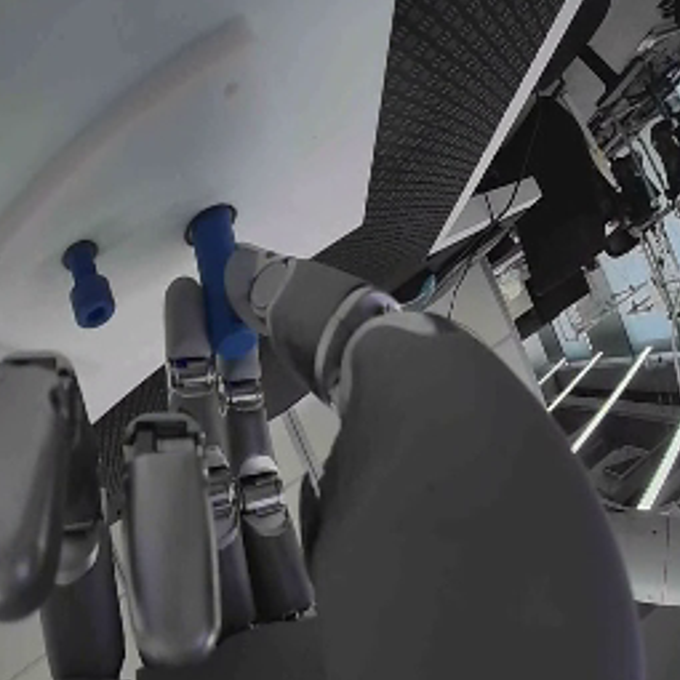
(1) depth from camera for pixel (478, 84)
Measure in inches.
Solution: About 7.0 inches.
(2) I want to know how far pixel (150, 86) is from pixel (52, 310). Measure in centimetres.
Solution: About 7.8 centimetres.
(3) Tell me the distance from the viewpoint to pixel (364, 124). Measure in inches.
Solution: About 5.9 inches.
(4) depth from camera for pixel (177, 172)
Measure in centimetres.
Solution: About 10.3 centimetres.
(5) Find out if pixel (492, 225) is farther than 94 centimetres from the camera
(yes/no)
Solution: No.
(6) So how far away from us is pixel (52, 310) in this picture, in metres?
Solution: About 0.106 metres.
